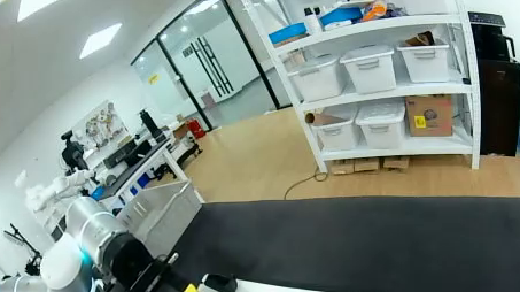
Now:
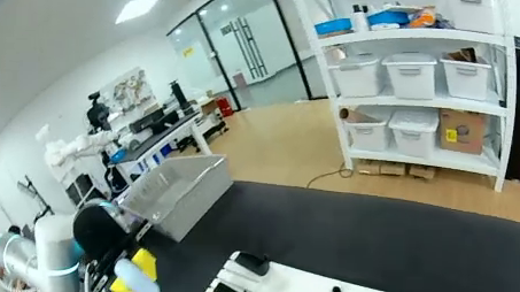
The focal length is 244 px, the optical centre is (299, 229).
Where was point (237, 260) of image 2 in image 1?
[206, 282]
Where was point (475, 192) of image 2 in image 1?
[453, 174]
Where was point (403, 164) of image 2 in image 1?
[376, 159]
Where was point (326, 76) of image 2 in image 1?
[287, 84]
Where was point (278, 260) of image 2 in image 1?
[245, 277]
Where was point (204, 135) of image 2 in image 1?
[179, 160]
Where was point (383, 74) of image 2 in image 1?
[343, 72]
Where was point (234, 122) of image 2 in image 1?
[207, 143]
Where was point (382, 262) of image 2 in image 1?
[346, 264]
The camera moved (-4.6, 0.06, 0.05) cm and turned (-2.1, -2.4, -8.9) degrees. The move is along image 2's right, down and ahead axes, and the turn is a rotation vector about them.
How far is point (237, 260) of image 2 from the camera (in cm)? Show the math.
Same point in image 1: (206, 282)
Lens distortion: too large to triangulate
Estimated depth ≈ 36.3 cm
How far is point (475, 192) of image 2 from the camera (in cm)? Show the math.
Same point in image 1: (453, 174)
Lens distortion: too large to triangulate
Estimated depth ≈ 127.7 cm
